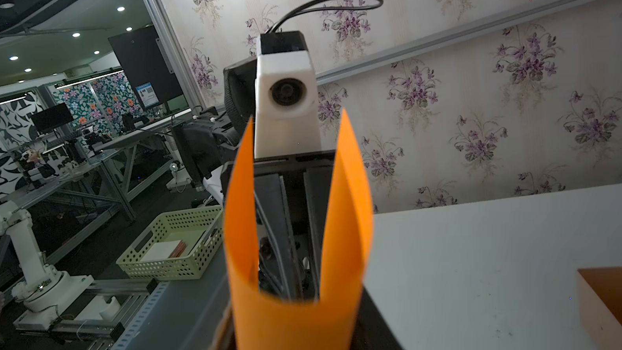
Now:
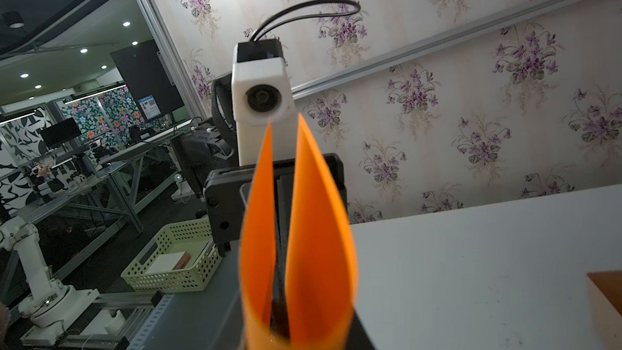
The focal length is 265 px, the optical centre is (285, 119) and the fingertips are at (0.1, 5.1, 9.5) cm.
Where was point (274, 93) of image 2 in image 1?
[299, 87]
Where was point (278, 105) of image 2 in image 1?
[302, 99]
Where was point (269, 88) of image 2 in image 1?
[295, 81]
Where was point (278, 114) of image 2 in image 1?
[302, 108]
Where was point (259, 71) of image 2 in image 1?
[286, 64]
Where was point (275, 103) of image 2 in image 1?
[299, 97]
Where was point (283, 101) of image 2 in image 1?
[308, 95]
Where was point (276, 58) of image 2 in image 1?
[302, 51]
